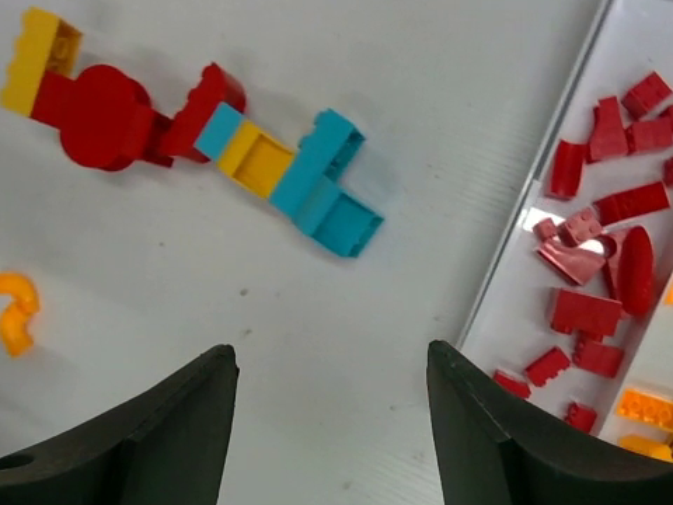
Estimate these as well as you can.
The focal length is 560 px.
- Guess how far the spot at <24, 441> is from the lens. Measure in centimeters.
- 41.8 centimeters
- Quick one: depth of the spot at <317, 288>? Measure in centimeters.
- 36.1 centimeters
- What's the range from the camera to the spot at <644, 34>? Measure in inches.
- 12.2 inches
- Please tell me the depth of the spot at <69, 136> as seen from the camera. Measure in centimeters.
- 34.4 centimeters
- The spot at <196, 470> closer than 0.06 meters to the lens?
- Nope
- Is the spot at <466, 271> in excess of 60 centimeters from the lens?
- Nope
